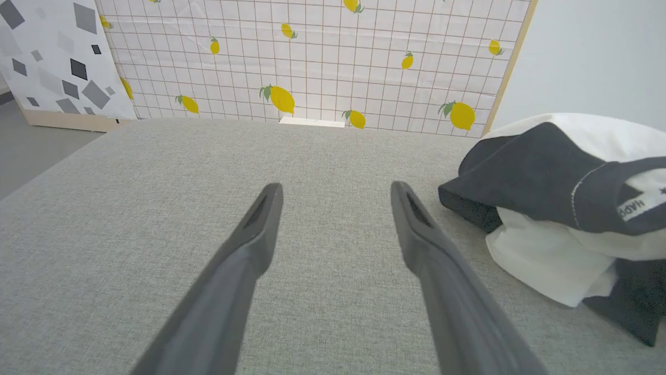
> whether the garment at pixel (560,176) is farther from the viewer than the speckled panel at pixel (39,46)
no
> Checking: how far is the lemon-patterned panel at pixel (305,52) from my camera right now?
80.2 cm
> Work out how far pixel (212,73) is from the camera's viewpoint.
86.6 cm
> Along the optical axis, what's the offset from pixel (54,259) to pixel (39,45)?
63.8 cm
